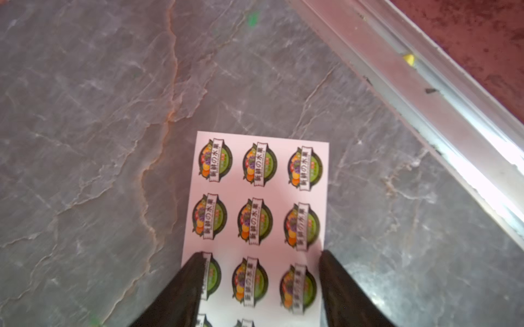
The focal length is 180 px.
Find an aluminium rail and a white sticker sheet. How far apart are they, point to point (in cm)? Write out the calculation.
Aluminium rail: at (425, 93), depth ≈ 11.6 cm
White sticker sheet: at (255, 203), depth ≈ 10.3 cm
Difference across the image ≈ 12.4 cm
Depth difference = 11.6 - 10.3 = 1.3 cm
Straight-line distance = √(difference across the image² + depth difference²) = √(12.4² + 1.3²) = 12.5 cm
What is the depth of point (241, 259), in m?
0.100
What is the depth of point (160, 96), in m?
0.112
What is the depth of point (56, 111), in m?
0.113
